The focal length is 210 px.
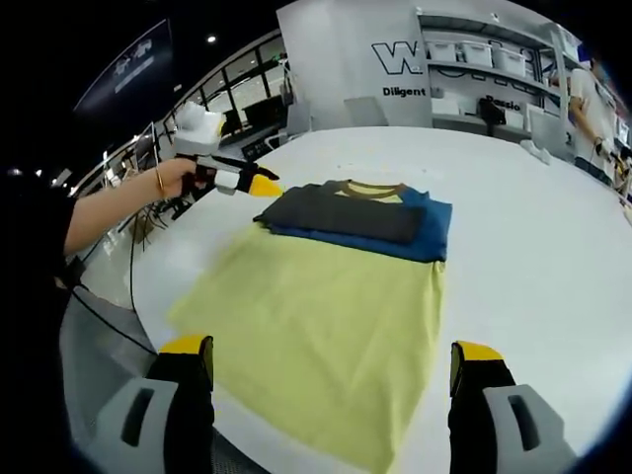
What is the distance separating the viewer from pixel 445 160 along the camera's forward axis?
1.560 ft

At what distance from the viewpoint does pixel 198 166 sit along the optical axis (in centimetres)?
23.0

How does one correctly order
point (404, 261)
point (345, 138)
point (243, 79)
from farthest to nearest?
1. point (243, 79)
2. point (345, 138)
3. point (404, 261)

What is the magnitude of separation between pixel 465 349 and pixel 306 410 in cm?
14.6

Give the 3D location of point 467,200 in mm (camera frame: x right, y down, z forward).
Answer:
(265, -89, 323)

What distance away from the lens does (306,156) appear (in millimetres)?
694

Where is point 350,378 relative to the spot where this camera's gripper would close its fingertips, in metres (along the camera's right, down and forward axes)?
(0.009, 0.065, 0.036)

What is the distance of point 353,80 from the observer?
1.914 metres

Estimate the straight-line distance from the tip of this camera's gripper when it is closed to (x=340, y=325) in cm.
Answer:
8.5

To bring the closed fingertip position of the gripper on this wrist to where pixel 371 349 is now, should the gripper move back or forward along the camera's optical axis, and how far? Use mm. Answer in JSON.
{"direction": "forward", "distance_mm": 54}

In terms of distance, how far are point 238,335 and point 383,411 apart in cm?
18.1

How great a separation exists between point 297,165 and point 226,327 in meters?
0.545

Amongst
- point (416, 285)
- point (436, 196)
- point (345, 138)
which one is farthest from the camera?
point (345, 138)

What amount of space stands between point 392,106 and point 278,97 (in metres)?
1.774

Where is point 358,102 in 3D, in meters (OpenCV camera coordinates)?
(0.304, -1.418, 1.653)

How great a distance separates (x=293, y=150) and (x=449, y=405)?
92.0cm

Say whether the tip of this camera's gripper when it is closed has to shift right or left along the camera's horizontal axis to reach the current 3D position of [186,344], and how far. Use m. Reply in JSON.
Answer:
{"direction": "left", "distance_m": 0.085}

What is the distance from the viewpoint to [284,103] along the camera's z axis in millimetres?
2131

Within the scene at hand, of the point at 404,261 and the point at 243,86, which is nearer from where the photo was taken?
the point at 404,261

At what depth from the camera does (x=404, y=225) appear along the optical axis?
0.300m

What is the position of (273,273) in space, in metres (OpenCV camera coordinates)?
(-0.078, 0.036, 0.288)

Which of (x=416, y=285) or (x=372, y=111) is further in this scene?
(x=372, y=111)

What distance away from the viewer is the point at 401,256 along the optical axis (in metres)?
0.261

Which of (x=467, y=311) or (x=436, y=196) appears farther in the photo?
(x=436, y=196)

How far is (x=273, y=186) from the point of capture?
0.926ft

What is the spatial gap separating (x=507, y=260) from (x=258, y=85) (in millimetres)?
4227

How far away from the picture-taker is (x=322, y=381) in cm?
16.6
